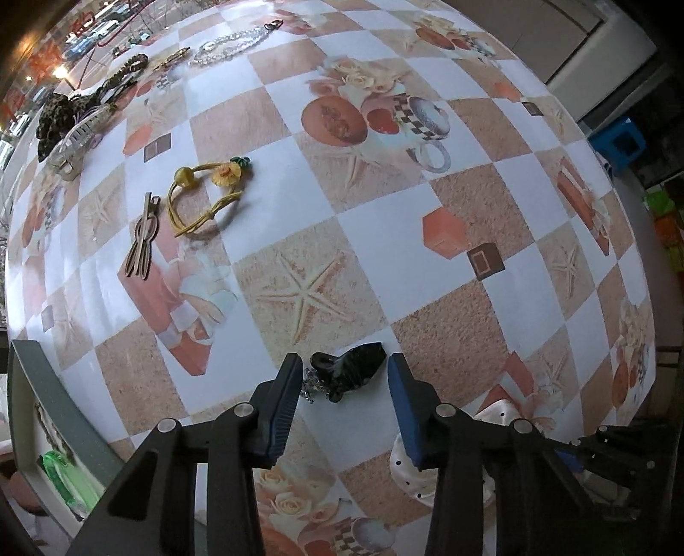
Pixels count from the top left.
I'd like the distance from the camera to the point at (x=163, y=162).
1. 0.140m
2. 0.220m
1. 0.140m
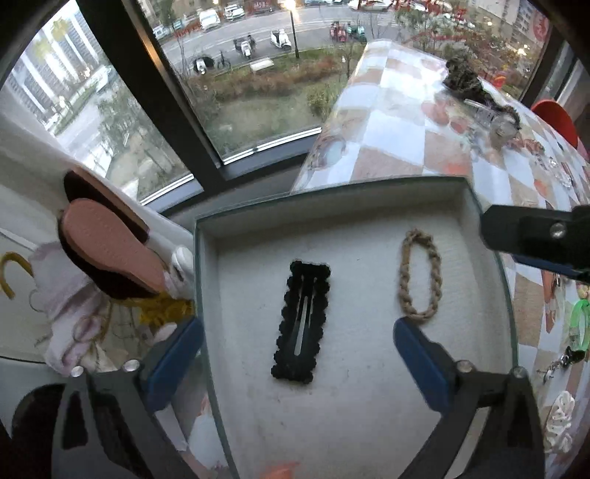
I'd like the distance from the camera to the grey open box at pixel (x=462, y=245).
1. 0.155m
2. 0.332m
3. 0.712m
1. 0.155m
